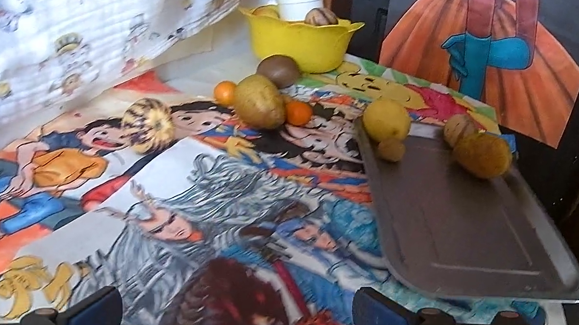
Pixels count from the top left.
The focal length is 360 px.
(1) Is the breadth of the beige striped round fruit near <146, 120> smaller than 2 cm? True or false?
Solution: false
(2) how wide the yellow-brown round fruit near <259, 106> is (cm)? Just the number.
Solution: 5.2
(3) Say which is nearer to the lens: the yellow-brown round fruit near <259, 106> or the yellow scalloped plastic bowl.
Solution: yellow-brown round fruit
